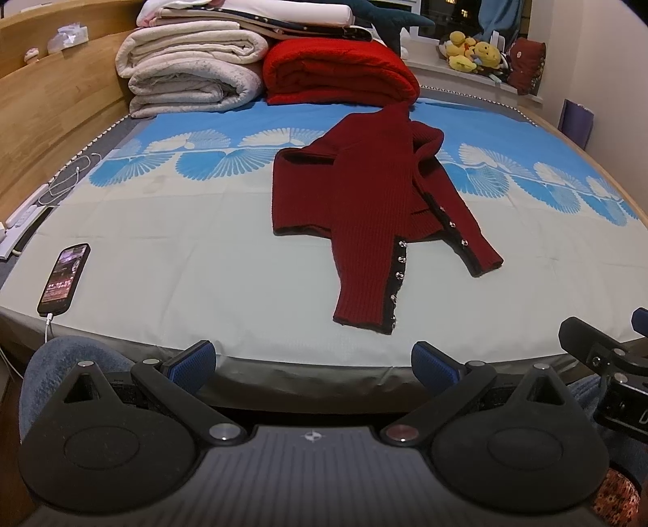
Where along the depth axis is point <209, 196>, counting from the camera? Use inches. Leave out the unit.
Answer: 21.3
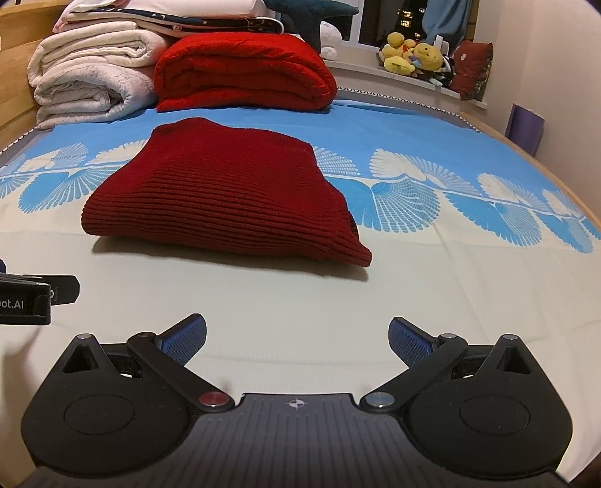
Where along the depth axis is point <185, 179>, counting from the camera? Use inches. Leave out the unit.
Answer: 10.3
